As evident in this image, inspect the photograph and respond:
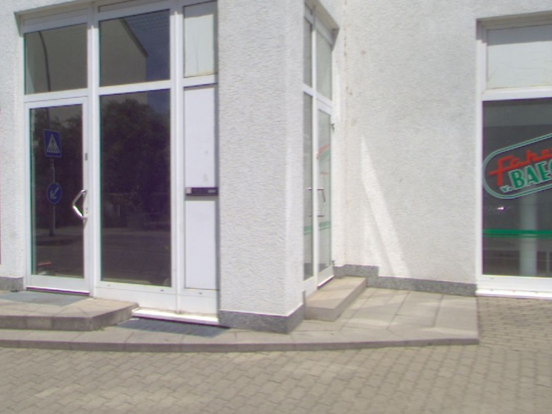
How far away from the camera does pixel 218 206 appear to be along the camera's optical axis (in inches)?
238

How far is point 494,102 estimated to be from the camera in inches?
315

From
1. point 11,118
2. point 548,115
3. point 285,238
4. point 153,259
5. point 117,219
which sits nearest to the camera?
point 285,238

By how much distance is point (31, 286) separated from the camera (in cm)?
694

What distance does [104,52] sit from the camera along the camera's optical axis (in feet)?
21.5

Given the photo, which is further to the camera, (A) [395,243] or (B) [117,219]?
(B) [117,219]

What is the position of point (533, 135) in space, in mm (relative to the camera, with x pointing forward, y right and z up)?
(7900, 3111, 845)

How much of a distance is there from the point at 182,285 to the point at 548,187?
4685mm

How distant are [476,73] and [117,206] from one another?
20.0ft

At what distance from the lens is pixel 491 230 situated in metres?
8.05

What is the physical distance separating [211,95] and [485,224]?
13.4 feet

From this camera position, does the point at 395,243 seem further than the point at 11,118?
Yes

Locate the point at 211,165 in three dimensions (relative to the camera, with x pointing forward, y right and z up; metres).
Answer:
(6.06, -0.66, 0.40)

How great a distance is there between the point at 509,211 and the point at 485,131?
1014 millimetres

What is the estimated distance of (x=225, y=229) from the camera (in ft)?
19.3

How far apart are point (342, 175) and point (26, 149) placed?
4027 mm

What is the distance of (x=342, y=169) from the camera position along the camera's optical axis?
820 cm

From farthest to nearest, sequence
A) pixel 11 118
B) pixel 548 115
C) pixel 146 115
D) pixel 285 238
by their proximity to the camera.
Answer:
1. pixel 146 115
2. pixel 548 115
3. pixel 11 118
4. pixel 285 238

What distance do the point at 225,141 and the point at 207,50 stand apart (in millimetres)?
933

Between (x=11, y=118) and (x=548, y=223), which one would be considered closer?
(x=11, y=118)

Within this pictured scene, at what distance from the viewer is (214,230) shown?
6055 millimetres

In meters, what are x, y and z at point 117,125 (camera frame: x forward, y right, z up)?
(14.20, -3.83, 1.88)

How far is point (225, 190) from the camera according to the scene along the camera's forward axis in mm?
5873
